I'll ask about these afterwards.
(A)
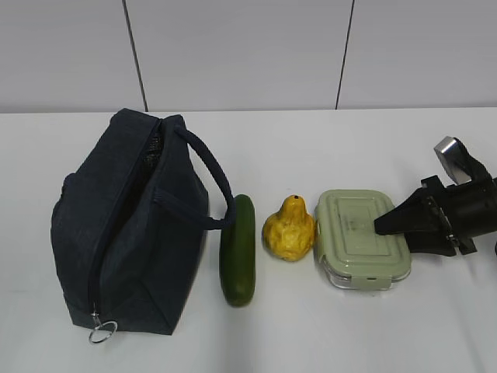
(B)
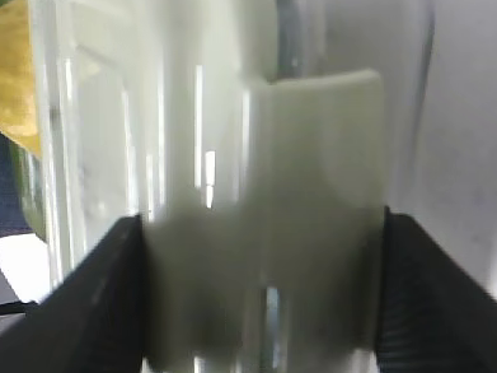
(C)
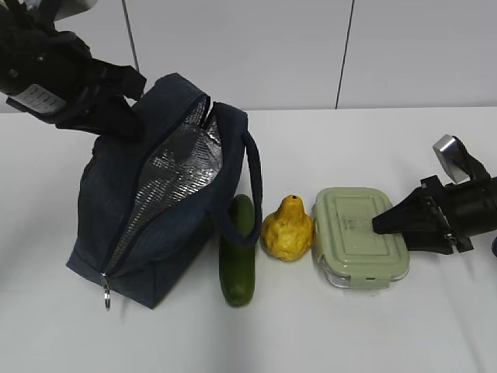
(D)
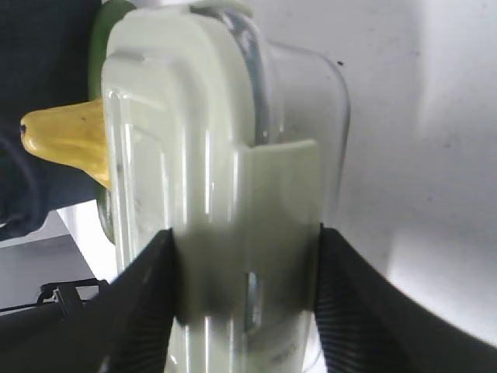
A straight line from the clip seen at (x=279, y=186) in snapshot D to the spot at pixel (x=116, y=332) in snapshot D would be 4cm long.
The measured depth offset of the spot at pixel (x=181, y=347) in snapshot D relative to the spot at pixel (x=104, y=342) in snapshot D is 5cm.
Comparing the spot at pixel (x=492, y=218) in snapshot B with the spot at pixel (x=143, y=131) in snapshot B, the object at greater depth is the spot at pixel (x=492, y=218) in snapshot B.
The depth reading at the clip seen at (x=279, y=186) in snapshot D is 9cm.
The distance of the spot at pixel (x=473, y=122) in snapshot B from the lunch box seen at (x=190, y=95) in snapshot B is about 6cm.
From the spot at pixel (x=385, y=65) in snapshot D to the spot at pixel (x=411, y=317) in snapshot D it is 8cm.
